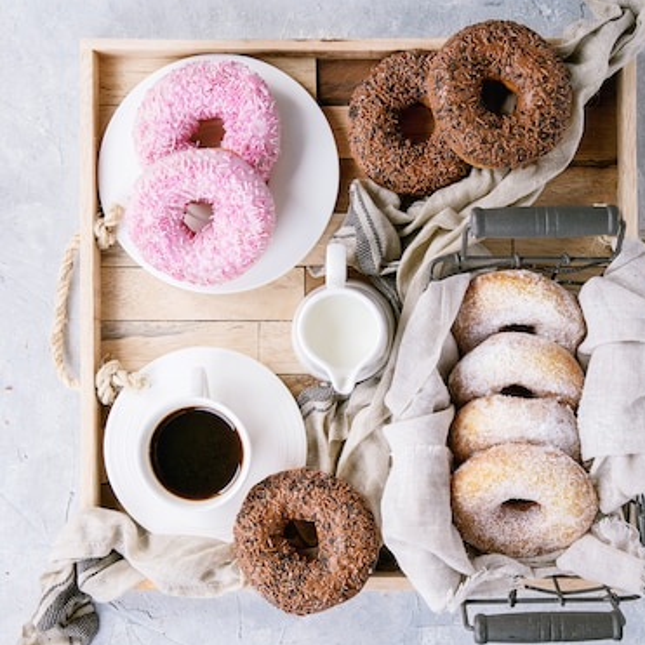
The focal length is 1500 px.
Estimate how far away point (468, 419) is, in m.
0.917
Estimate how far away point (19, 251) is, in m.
1.086
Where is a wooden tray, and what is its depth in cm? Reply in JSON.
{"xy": [268, 312], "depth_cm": 98.0}
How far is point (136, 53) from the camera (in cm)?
97.4
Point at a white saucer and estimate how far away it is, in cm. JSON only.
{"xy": [285, 183], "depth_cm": 96.8}
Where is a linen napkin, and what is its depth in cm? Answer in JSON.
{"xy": [625, 379], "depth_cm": 90.5}
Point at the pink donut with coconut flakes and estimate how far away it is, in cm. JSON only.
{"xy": [200, 216], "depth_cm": 95.3}
